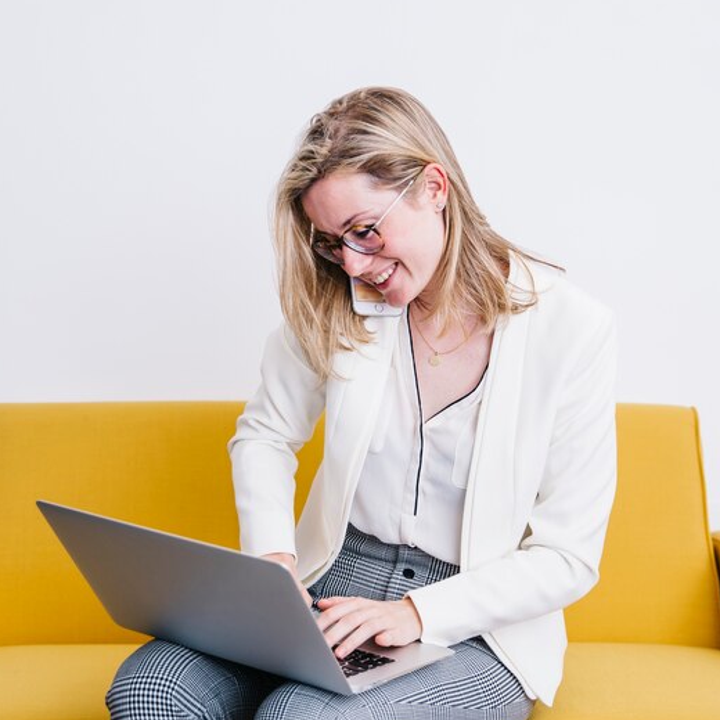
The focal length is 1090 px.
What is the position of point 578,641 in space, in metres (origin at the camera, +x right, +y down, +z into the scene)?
(0.40, 0.52, 2.01)

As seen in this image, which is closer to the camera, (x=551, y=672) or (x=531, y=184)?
(x=551, y=672)

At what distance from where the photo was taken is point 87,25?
218cm

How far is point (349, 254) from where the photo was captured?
1.51 meters

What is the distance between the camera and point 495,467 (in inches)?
59.5

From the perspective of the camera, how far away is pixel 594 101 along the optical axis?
7.35ft

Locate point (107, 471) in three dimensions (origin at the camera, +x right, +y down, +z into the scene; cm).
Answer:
(-48, 21, 205)

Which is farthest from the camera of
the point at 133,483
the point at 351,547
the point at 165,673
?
the point at 133,483

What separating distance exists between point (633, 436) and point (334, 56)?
3.16 feet

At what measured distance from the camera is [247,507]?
5.30 ft

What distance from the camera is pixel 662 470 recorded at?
2.06m

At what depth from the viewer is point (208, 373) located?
7.34ft

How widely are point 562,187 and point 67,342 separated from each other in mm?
1068

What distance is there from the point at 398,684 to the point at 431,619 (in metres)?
0.10

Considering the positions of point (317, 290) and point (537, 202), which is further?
point (537, 202)

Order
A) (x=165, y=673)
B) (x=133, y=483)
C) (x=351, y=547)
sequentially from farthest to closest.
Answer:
(x=133, y=483), (x=351, y=547), (x=165, y=673)

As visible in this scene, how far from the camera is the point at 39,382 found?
87.1 inches

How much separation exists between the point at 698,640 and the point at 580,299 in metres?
0.81

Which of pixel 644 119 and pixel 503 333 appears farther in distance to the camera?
pixel 644 119

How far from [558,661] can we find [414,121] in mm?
787

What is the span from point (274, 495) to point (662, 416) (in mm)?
856

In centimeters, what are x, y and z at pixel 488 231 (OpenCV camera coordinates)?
(19, -19, 161)

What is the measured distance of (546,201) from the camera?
7.34ft
